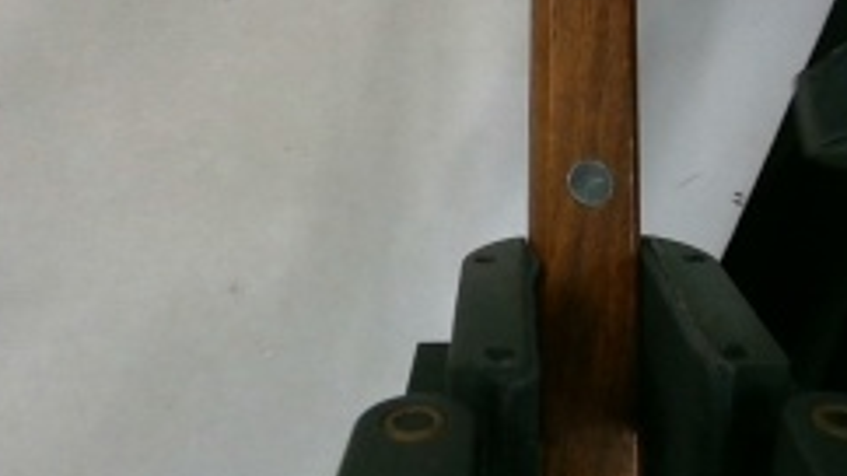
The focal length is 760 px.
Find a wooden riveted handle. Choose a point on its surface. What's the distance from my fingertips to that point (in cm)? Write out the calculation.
Where the fingertips would meet: at (585, 299), depth ≈ 11.4 cm
Wooden riveted handle: at (586, 92), depth ≈ 8.7 cm
Forward = object depth - fingertip depth = 8.7 - 11.4 = -2.7 cm
Right of the fingertips ≈ -0.2 cm
Down from the fingertips ≈ -2.5 cm
Distance = √(forward² + right² + down²) = √((-2.7)² + (-0.2)² + (-2.5)²) = 3.7 cm
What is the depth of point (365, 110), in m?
0.155
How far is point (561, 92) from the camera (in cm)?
8.7
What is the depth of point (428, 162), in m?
0.156
